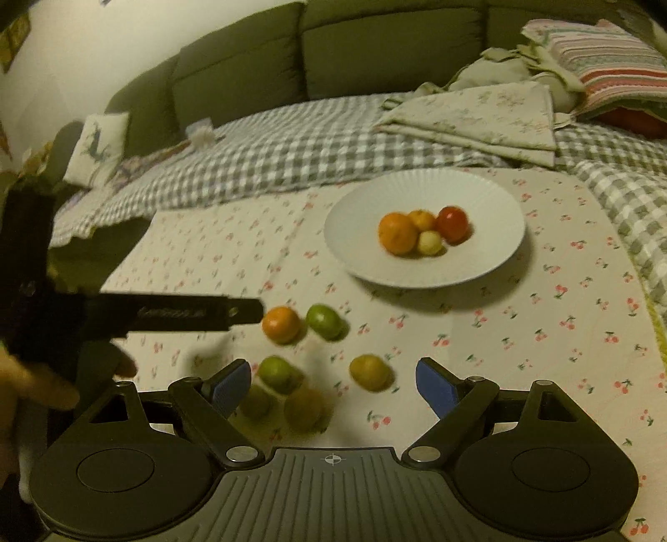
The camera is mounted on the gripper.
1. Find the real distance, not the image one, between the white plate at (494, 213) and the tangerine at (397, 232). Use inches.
4.5in
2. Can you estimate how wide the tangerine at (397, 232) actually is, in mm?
38mm
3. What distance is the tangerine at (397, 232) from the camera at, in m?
0.294m
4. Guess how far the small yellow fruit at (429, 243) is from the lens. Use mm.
297mm
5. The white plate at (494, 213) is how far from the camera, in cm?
29.6cm
